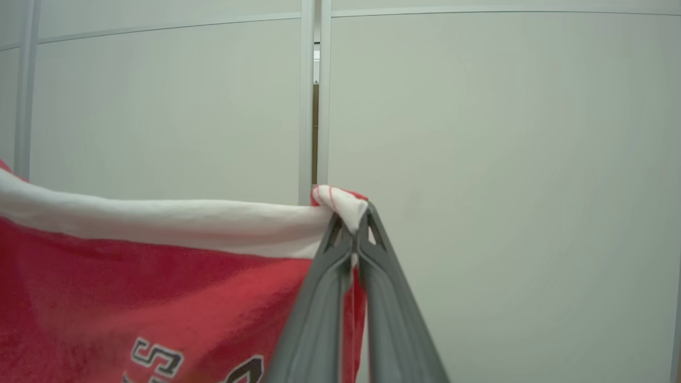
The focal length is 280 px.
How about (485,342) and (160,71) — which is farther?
(160,71)

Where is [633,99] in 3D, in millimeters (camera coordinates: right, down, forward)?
(783, -245, 693)

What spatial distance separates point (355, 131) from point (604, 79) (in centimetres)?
68.5

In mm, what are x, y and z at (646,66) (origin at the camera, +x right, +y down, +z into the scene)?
(828, -339, 689)

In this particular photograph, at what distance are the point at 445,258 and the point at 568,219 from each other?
13.14 inches

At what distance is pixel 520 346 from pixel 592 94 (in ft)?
2.300

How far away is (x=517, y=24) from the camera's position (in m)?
0.747

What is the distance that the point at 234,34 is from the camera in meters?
0.797

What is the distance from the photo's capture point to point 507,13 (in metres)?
0.752

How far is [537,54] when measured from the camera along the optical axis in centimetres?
73.6

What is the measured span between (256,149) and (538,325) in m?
0.902

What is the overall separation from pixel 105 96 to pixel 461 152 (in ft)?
3.543

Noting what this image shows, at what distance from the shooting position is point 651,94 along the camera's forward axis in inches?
27.00

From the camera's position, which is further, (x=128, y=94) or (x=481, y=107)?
(x=128, y=94)

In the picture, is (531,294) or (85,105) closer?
(531,294)

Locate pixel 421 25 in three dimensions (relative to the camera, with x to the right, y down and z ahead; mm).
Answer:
(232, -479, 781)

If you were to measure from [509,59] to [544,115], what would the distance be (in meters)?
0.183

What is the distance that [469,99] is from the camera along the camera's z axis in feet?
2.481

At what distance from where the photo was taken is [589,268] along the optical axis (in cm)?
70.0

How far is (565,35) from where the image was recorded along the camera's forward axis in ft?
2.379

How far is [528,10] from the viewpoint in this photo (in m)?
0.745
